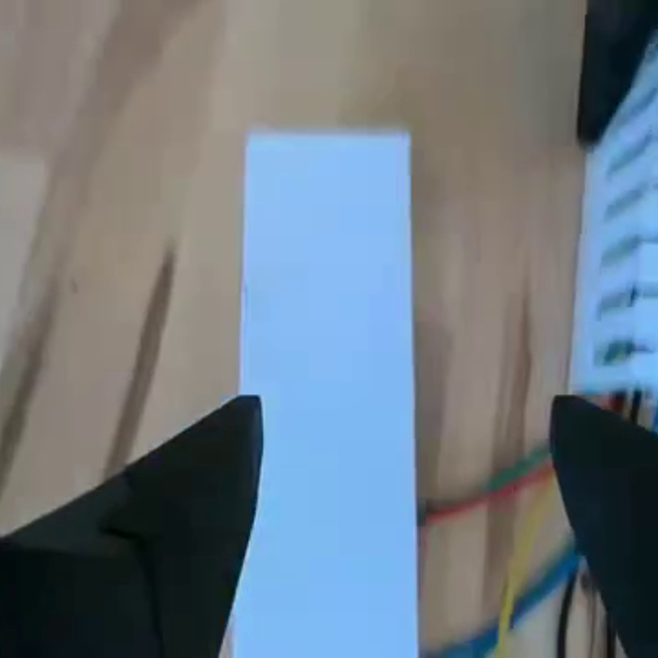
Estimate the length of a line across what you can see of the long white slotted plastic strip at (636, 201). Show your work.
Actual size: about 9.5 cm
Edge pixels: (619, 388), (651, 44)
Apparent size = sqrt((651 - 619)^2 + (388 - 44)^2) = 345 px
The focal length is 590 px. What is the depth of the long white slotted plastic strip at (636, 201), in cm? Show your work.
Depth = focal length * actual size / apparent size = 590 * 9.5 / 345 = 16.2 cm
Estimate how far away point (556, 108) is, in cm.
19.3
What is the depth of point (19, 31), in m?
0.18
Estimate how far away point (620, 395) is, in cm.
17.7
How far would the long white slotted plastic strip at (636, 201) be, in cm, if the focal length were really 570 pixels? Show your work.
Depth = focal length * actual size / apparent size = 570 * 9.5 / 345 = 15.7 cm
